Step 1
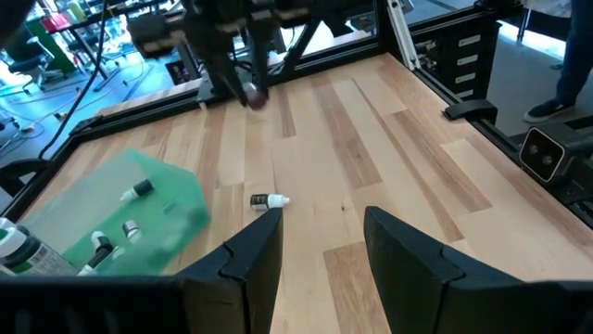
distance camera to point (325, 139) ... 45.7 centimetres
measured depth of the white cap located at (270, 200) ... 36.7 centimetres
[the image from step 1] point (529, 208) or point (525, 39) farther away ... point (525, 39)
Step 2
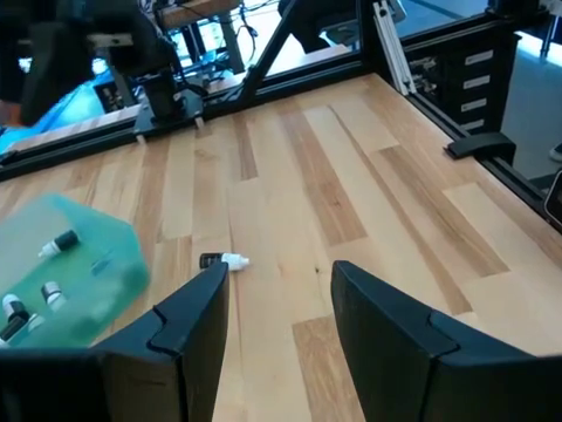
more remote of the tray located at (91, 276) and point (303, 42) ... point (303, 42)
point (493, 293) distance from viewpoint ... 30.0 centimetres
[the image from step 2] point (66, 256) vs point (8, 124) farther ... point (66, 256)
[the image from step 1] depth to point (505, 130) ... 160.1 centimetres
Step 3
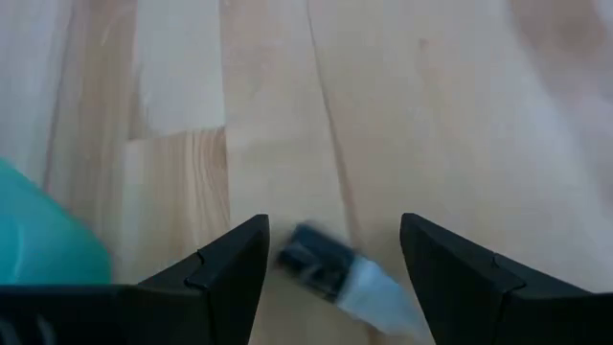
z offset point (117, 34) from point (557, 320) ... 11.0 centimetres
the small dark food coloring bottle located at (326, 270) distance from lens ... 10.3 centimetres
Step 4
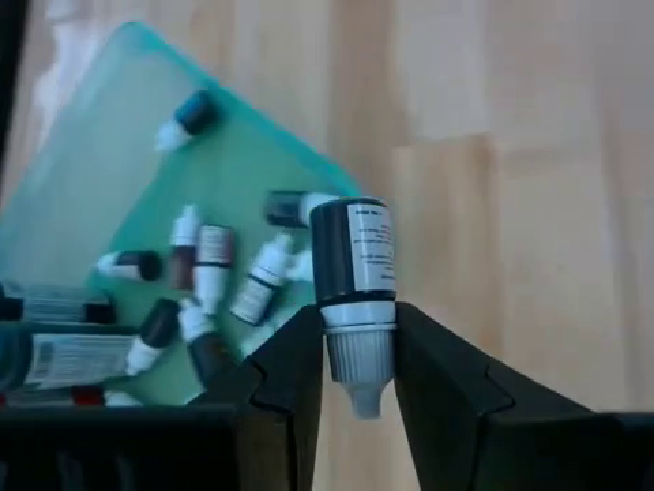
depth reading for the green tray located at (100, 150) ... 26.0 centimetres
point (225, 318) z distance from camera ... 24.4 centimetres
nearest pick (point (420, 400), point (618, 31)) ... point (420, 400)
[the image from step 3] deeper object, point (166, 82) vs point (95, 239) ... point (166, 82)
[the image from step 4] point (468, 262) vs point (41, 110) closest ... point (468, 262)
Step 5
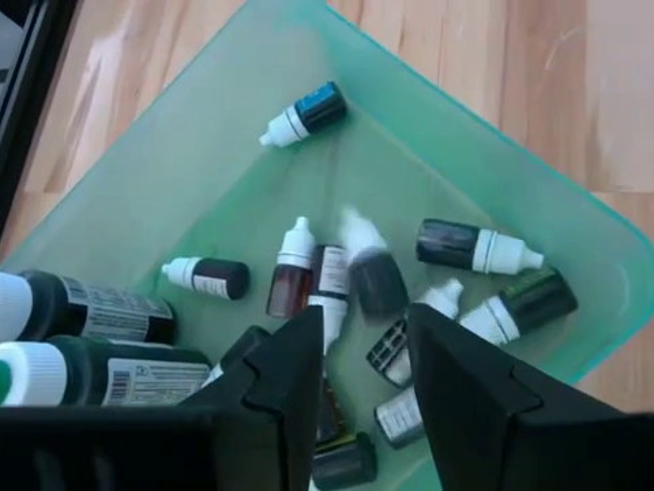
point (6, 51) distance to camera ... 192.7 centimetres
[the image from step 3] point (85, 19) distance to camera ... 16.1 centimetres
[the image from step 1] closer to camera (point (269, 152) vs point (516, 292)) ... point (516, 292)
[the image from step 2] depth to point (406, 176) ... 42.9 centimetres
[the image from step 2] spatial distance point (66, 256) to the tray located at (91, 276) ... 15.8 centimetres
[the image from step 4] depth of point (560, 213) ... 18.2 centimetres
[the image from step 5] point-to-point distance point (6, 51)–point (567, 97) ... 243.0 centimetres
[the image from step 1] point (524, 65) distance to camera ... 202.3 centimetres
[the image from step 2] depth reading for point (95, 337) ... 33.5 centimetres
